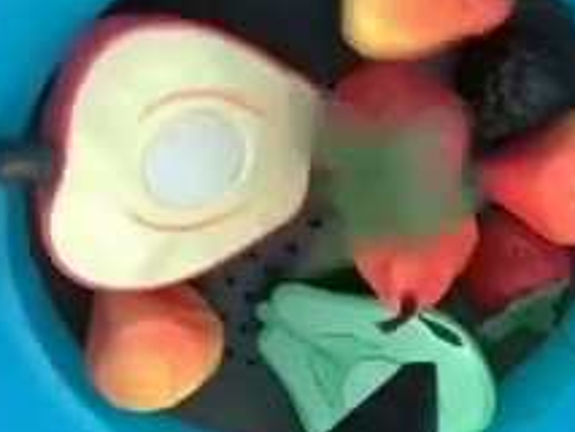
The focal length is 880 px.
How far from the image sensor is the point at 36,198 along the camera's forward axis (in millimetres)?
179

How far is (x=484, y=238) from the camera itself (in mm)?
210

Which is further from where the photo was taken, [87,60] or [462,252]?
[462,252]

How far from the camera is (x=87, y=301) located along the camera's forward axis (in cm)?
21.1

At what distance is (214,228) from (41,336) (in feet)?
0.147

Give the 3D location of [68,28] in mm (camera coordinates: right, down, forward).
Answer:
(-38, -33, 165)

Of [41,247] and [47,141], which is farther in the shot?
[41,247]

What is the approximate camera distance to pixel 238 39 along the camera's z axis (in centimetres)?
18.0

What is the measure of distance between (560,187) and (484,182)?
0.019m

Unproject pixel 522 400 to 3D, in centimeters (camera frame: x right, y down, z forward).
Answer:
(6.1, 4.8, 22.0)

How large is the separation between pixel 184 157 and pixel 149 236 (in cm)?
1.9

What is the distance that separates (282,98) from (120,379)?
0.238 feet

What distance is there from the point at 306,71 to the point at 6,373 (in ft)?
0.290

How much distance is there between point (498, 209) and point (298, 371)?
0.063 metres

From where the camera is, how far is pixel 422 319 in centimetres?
19.8

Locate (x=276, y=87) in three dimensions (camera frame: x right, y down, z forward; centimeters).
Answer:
(-0.1, -2.6, 18.0)

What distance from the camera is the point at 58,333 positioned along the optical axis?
0.665 ft

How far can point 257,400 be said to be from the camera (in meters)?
0.229

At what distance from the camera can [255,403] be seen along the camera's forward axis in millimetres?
229

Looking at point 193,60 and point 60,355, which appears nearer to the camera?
point 193,60

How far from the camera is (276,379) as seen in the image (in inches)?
8.88
